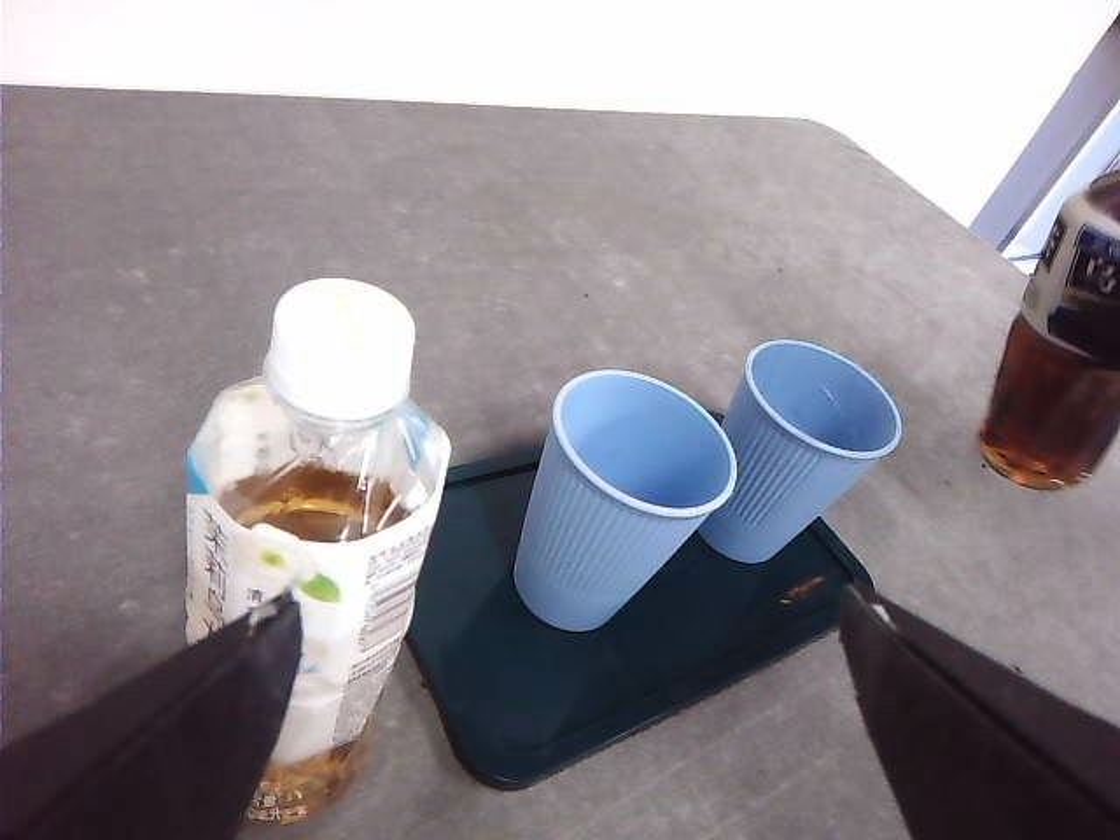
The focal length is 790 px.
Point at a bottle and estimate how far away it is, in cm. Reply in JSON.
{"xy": [317, 468], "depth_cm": 18.8}
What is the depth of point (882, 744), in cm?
10.8
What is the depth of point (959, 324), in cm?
76.4
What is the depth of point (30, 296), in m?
0.44
